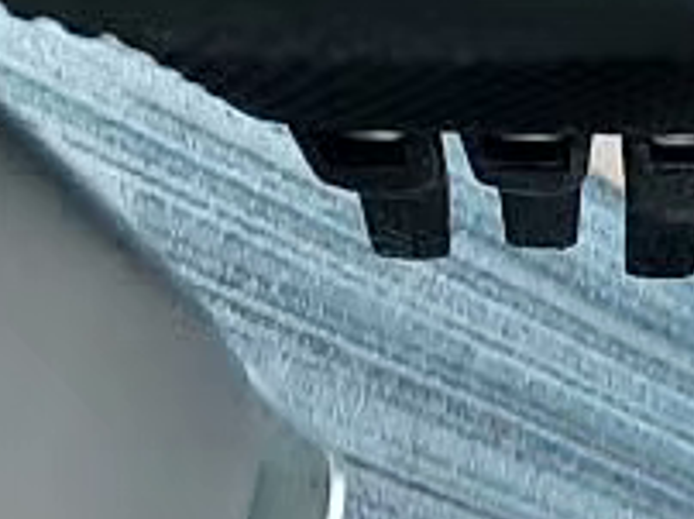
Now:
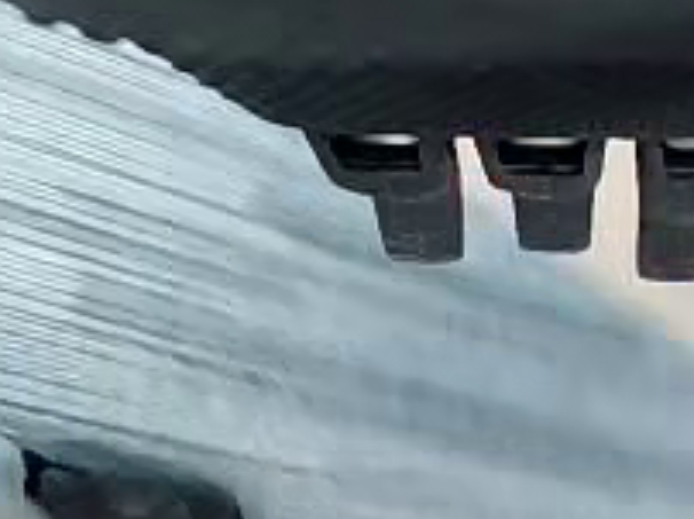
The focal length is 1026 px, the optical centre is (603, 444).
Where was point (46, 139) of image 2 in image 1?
hidden
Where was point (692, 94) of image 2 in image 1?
on the gripper
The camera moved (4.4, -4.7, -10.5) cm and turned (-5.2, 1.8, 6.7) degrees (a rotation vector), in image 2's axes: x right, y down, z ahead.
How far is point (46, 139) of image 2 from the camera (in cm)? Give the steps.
Same point in image 1: hidden, so can't triangulate
Depth: about 54.3 cm
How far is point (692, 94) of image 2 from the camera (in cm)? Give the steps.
Same point in image 1: it moves with the camera, so can't triangulate
Depth: about 7.1 cm
